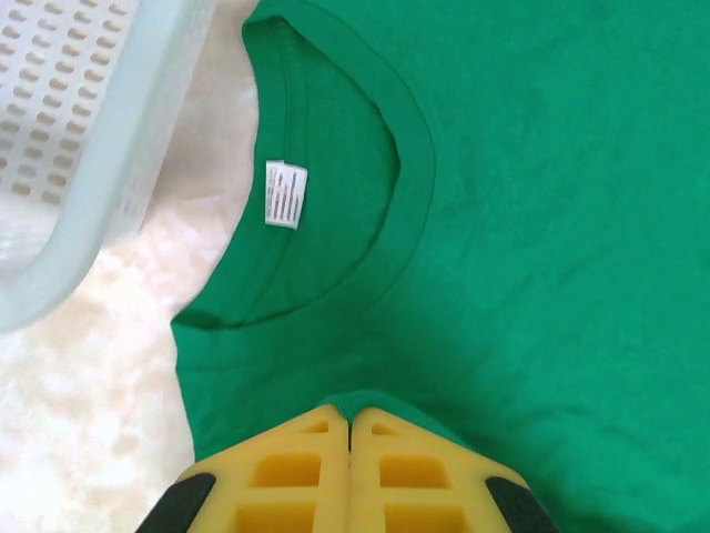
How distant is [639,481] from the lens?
21.8 centimetres

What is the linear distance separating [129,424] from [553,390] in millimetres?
214

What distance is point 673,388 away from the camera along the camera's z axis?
0.222 m

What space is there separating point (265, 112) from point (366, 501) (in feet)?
0.684

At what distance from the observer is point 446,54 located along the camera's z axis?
233 mm

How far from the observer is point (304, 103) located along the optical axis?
0.751 ft

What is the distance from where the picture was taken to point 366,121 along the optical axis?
230 millimetres

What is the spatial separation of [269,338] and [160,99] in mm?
122

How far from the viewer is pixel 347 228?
0.224 m

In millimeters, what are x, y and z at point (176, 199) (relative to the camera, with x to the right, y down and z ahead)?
(-88, -37, 225)

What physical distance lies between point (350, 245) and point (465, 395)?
9.6 cm

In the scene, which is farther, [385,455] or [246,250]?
[246,250]

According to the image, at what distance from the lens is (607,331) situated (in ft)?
0.736

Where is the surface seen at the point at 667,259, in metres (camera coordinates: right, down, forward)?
(0.169, -0.006, 0.228)

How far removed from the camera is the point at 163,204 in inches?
8.85

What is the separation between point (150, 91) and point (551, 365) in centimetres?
21.3

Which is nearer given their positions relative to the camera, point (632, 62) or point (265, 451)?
point (265, 451)

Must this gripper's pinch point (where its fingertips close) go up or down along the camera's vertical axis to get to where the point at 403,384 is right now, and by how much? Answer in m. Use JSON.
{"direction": "down", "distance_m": 0.023}

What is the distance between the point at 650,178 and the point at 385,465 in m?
0.239

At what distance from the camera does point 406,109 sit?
22.9 centimetres

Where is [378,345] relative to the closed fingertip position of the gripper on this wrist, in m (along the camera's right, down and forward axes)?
(0.015, 0.004, 0.127)

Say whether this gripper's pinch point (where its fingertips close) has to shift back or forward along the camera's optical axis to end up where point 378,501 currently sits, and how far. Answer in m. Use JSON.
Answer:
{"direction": "back", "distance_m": 0.033}

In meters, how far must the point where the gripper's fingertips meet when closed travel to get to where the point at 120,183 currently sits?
0.091

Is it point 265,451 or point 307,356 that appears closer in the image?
point 265,451

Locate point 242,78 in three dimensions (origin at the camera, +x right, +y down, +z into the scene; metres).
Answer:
(-0.056, -0.102, 0.231)
